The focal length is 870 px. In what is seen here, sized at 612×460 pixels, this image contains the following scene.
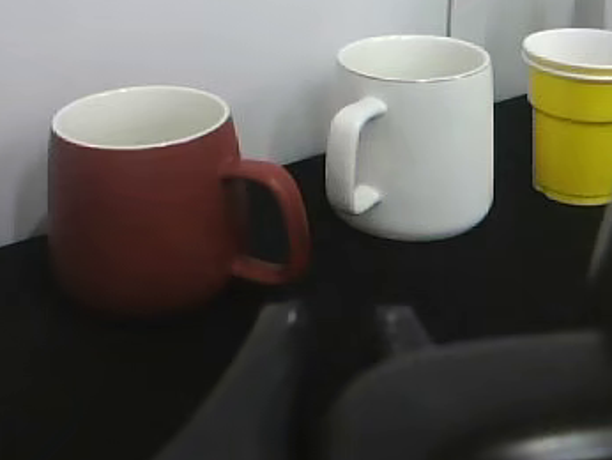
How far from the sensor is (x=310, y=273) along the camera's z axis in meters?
0.41

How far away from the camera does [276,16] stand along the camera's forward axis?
1.619 ft

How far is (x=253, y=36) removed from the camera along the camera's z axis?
1.606 feet

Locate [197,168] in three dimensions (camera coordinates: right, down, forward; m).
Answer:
(-0.045, -0.025, 0.358)

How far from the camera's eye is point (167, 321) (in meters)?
0.37

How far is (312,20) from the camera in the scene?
50.9 cm

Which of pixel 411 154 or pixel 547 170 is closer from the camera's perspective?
pixel 411 154

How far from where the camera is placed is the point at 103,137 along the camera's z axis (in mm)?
401

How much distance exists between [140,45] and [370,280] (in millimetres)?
172

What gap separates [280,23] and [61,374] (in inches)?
9.62

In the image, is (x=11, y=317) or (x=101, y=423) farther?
(x=11, y=317)

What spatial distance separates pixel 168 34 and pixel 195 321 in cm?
16.8

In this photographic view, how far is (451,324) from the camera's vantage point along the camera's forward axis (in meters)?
0.38

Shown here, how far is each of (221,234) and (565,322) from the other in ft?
0.50

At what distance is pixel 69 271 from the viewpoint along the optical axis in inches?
14.91

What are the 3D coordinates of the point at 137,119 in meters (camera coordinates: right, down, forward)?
(-0.080, -0.052, 0.410)

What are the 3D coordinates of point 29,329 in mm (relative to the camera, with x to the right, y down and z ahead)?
(-116, 41, 373)

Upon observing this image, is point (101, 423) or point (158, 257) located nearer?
point (101, 423)

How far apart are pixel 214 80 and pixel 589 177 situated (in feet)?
0.70

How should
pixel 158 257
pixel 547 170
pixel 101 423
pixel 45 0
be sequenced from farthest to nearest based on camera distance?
pixel 547 170 → pixel 45 0 → pixel 158 257 → pixel 101 423

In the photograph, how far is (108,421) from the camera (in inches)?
12.56

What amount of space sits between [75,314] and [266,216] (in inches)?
4.80

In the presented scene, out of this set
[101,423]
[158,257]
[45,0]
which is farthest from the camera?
[45,0]
